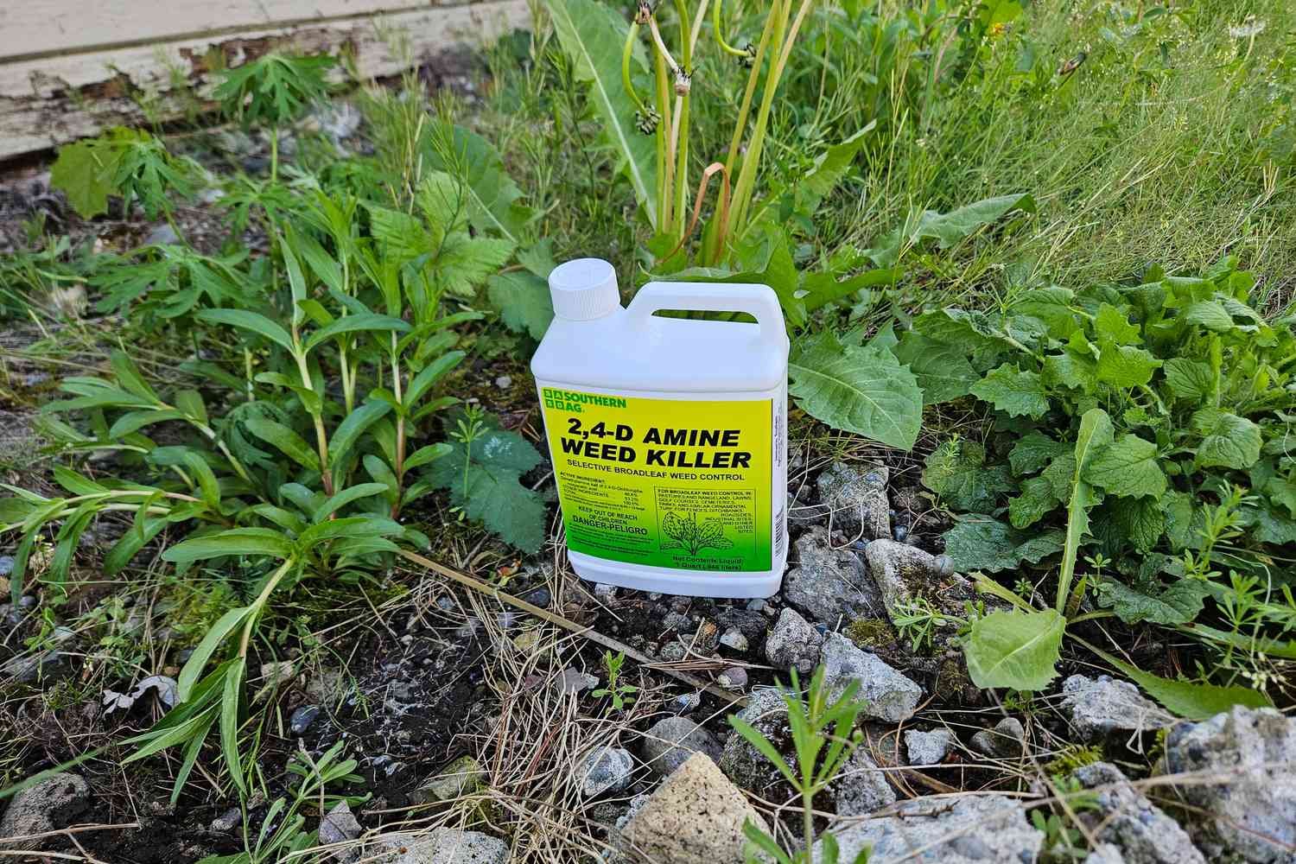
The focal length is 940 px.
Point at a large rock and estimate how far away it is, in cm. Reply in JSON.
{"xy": [1109, 708], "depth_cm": 41.1}
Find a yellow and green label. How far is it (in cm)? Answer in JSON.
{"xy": [663, 478], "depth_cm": 48.9}
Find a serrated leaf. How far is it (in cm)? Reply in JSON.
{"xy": [857, 390], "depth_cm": 52.4}
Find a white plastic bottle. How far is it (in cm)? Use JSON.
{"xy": [666, 434], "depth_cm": 47.2}
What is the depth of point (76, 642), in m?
0.531
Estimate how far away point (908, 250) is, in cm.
59.4
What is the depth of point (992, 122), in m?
0.669
